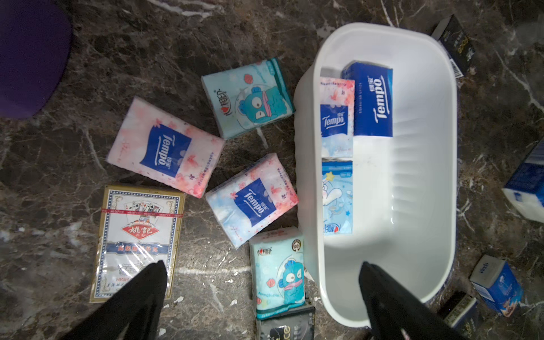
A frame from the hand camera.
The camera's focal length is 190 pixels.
> If a box is put right beside the teal pack at (x=246, y=91) on its left-hand side in the picture, is it horizontally closer to the blue pack at (x=337, y=170) than the teal pack at (x=246, y=91) is?
No.
> Tapping the teal pack at (x=246, y=91) on its right side as the camera sees it: will that move the teal pack at (x=246, y=91) away from the blue pack at (x=337, y=170)?
Yes.
> In standard image coordinates, where y grows downward, which of the teal pack at (x=246, y=91) or the blue pack at (x=337, y=170) has the smaller y value?
The teal pack.
